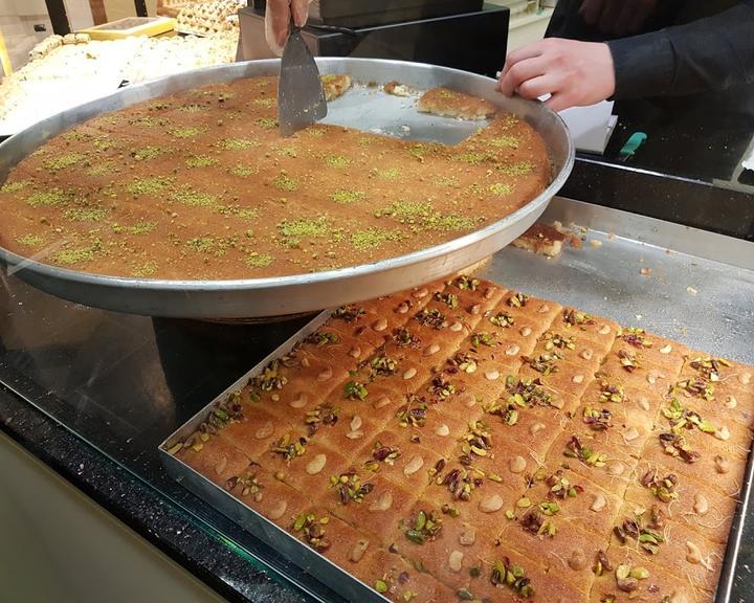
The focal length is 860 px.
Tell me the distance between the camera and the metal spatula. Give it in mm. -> about 1106 millimetres
